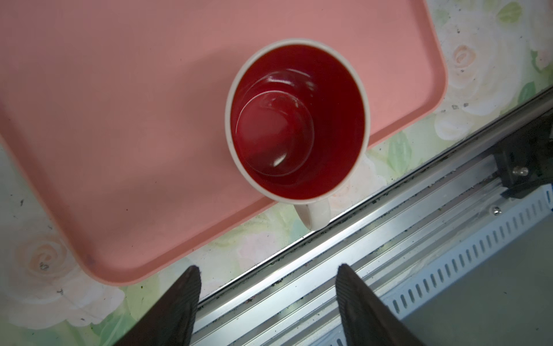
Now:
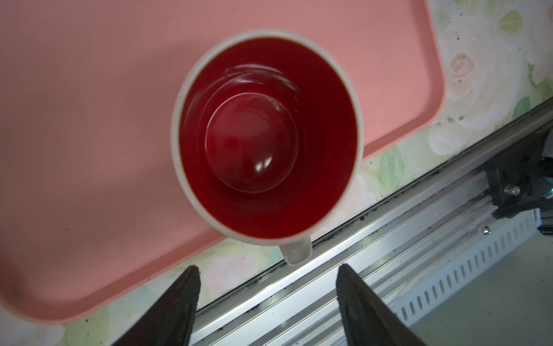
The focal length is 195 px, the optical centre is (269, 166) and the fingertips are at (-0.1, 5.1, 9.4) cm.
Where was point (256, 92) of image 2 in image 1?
[278, 90]
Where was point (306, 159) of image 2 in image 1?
[322, 145]
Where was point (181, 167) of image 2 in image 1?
[232, 143]
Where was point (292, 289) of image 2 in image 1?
[311, 265]
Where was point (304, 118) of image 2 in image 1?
[320, 110]
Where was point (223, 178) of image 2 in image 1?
[251, 164]
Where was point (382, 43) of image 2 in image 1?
[386, 40]
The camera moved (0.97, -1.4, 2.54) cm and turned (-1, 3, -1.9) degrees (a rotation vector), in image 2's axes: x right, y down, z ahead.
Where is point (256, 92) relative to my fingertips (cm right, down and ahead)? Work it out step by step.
In image 1: (278, 90)
Lens distortion: small, but non-square pixels can throw off triangulation
Depth by eye ~ 14.8 cm
Right of the camera ~ -1.0 cm
Down from the camera ~ -5.3 cm
Offset = (right, down, depth) - fingertips = (-1.0, -5.3, 14.8) - (-0.1, 5.1, 9.4) = (-0.9, -10.4, 5.4) cm
Would closing now pinch that exact spot? no
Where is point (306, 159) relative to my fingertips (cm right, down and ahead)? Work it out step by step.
In image 1: (322, 145)
Lens distortion: small, but non-square pixels can throw off triangulation
Depth by eye ~ 14.7 cm
Right of the camera = (x - centre x) * depth / focal length = (306 - 269) * 14.7 / 195 = 2.8 cm
Down from the camera = (y - centre y) * depth / focal length = (159 - 166) * 14.7 / 195 = -0.5 cm
Offset = (right, down, depth) - fingertips = (2.8, -0.5, 14.7) - (-0.1, 5.1, 9.4) = (2.9, -5.6, 5.3) cm
Would closing now pinch that exact spot? no
